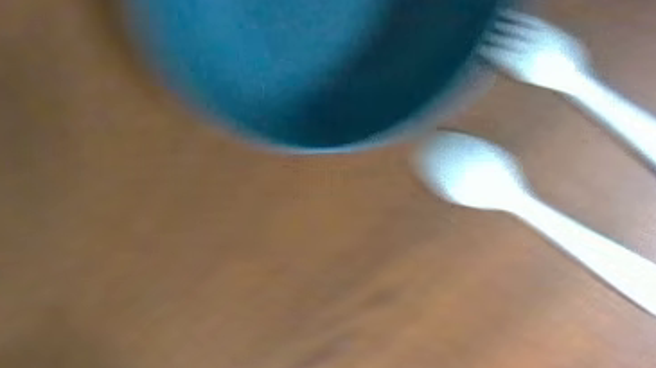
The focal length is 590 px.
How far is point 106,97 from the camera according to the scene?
33.5cm

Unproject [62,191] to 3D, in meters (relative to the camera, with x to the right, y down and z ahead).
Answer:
(-0.166, 0.004, 0.346)

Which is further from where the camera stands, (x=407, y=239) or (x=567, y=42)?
(x=407, y=239)

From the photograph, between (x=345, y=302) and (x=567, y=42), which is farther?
(x=345, y=302)

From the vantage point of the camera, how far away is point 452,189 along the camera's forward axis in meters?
0.32

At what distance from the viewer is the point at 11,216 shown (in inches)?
13.85

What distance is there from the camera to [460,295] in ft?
1.10

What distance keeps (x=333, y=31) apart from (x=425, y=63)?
1.99 inches

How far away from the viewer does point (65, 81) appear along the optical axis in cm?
33.6

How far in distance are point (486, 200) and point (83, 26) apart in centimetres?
24.5

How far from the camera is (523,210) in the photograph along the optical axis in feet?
1.06

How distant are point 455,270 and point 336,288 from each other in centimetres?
6.6

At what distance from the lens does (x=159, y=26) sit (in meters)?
0.32

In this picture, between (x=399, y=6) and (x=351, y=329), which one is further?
(x=351, y=329)

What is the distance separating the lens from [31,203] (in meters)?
0.35

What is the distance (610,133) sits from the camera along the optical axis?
1.041 ft

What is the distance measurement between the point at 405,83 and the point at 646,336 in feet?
0.61

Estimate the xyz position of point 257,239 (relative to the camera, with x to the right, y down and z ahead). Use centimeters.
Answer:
(-4.2, 3.3, 34.0)

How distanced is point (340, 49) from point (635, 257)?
0.605 ft

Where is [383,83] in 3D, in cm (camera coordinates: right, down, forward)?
(2.7, -5.2, 31.7)

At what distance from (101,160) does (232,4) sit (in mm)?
120
